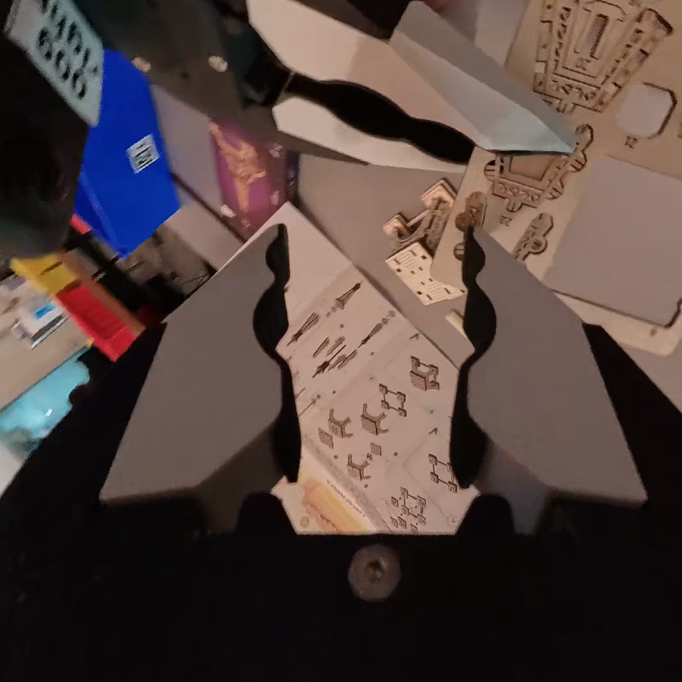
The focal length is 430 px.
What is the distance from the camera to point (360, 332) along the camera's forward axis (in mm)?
434

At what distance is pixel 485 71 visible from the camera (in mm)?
106

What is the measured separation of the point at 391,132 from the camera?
0.139 m

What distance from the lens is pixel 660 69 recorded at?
109 mm

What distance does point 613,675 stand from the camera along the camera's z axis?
0.151ft

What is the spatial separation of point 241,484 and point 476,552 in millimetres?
36

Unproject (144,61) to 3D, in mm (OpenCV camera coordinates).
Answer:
(-71, -103, 150)

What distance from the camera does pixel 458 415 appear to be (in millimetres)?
78

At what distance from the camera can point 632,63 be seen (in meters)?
0.109

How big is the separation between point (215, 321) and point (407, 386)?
1.185 ft

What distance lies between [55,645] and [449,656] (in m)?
0.041

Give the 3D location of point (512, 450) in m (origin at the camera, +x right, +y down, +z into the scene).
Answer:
(0.027, 0.016, 0.069)

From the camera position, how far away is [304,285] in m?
0.430

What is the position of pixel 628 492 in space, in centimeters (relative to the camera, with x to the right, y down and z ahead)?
(4.2, 2.1, 6.3)

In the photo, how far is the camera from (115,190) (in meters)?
0.492

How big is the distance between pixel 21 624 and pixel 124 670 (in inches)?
0.65
